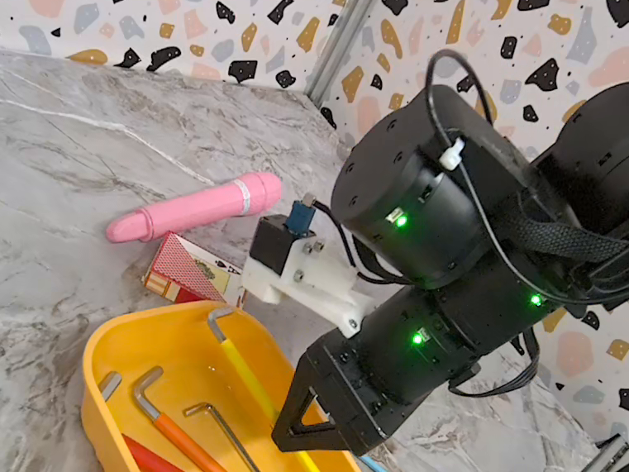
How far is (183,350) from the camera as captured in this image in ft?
1.489

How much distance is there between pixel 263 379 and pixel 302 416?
3.72 inches

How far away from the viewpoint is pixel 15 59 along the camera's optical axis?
0.634 m

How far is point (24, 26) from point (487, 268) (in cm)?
61.1

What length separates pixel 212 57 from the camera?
85.0 cm

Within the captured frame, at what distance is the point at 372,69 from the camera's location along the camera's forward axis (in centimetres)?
97.8

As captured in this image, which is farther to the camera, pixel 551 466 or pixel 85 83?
pixel 85 83

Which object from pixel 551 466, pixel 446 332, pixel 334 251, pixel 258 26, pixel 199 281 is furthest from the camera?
pixel 258 26

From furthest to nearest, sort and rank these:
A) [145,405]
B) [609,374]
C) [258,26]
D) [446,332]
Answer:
[258,26] → [609,374] → [145,405] → [446,332]

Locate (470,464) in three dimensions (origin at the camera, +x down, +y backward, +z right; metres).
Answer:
(0.229, -0.566, 0.165)

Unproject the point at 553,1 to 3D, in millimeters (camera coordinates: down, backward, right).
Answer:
(-273, -808, 306)

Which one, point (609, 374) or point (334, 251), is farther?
point (609, 374)

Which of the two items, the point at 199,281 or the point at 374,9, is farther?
the point at 374,9

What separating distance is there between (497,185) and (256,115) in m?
0.640

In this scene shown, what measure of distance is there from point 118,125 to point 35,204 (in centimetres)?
17.9

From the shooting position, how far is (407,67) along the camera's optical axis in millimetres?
940

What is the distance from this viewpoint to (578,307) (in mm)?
277

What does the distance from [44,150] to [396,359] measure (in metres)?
0.429

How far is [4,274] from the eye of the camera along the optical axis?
0.432 meters

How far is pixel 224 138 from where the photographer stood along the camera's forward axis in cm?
75.3

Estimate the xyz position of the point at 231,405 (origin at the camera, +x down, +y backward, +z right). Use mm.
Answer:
(137, -455, -72)

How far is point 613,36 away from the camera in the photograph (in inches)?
30.16

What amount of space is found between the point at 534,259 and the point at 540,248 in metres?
0.011
